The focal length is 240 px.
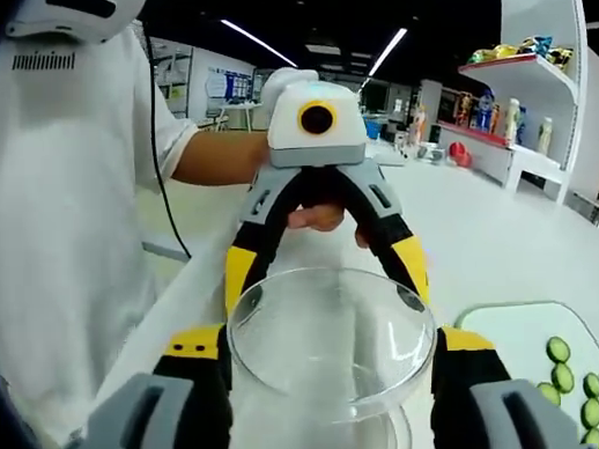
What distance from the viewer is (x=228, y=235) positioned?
0.932 feet

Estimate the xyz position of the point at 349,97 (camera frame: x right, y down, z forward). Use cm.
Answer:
(3.3, -8.9, 15.2)

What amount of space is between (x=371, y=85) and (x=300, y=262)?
266.42 inches

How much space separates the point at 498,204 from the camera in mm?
461

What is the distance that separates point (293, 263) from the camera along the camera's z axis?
245mm

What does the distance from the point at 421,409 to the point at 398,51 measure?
6.31 meters

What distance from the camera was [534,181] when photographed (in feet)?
2.87

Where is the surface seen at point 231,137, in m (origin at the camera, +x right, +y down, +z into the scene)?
(-0.104, -0.128, 0.340)

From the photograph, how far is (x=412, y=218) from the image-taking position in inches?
13.99

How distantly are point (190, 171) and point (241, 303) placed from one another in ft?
0.95

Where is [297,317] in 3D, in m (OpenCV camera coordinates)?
(-0.002, 0.058, 0.144)

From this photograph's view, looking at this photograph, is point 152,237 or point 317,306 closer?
point 317,306

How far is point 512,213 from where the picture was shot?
41.1 centimetres

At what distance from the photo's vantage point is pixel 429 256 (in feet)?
0.86

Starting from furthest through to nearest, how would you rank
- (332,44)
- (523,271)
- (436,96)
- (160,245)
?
(436,96)
(332,44)
(160,245)
(523,271)

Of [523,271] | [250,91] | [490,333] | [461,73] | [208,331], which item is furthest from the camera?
[250,91]

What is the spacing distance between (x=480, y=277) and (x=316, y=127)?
244 mm

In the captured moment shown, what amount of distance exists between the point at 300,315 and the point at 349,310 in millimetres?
33

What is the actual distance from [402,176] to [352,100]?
0.48 m

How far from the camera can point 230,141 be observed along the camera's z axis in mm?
335

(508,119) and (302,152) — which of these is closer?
(302,152)

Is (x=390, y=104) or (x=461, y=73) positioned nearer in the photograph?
(x=461, y=73)

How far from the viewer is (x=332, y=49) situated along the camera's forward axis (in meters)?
4.91
